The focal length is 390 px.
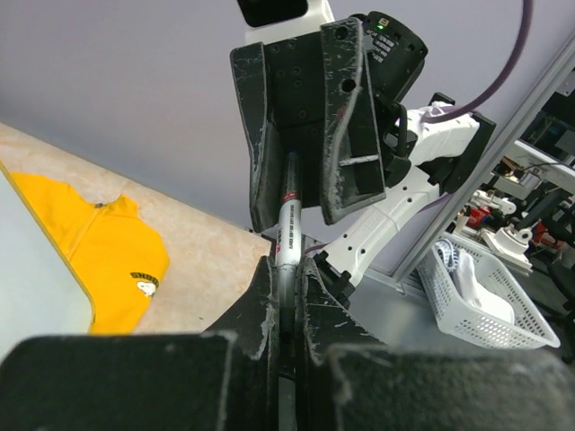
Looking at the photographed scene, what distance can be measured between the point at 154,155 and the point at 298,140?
0.720 meters

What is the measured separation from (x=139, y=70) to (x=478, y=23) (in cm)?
64.5

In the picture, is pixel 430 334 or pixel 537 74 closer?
pixel 537 74

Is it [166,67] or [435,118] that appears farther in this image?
[166,67]

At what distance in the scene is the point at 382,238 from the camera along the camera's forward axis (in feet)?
1.865

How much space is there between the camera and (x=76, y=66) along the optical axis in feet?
2.550

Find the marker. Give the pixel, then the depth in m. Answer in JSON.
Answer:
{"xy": [288, 229], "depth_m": 0.151}

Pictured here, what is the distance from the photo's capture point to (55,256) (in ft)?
1.398

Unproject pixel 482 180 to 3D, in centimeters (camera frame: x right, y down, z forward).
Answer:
(41.5, -7.6, 82.1)

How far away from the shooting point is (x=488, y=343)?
0.109 feet

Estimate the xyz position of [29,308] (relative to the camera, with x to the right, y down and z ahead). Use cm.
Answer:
(-25.2, 9.1, 37.6)

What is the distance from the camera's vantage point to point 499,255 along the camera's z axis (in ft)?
4.322

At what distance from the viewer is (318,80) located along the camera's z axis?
21.3cm

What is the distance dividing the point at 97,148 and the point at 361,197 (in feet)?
2.678

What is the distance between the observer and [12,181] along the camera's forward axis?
1.241 ft

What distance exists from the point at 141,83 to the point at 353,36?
69.0cm

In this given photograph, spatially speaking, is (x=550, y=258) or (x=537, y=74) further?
(x=550, y=258)

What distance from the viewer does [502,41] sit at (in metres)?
0.699
